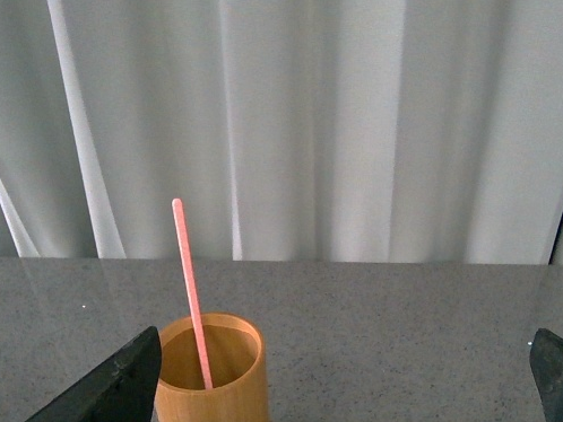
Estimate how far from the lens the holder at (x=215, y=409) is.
27.9 cm.
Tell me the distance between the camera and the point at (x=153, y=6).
53.8 cm.
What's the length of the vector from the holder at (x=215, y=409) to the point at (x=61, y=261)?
48.4 cm.
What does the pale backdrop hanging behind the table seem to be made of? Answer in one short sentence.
It seems to be made of fabric.
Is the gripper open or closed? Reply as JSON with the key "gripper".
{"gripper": "open"}
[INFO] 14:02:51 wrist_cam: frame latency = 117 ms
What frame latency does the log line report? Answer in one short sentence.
The log reports a frame latency of 117 ms.
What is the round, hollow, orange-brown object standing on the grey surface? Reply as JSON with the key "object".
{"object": "cup"}
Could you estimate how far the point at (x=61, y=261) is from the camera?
67.0 cm.
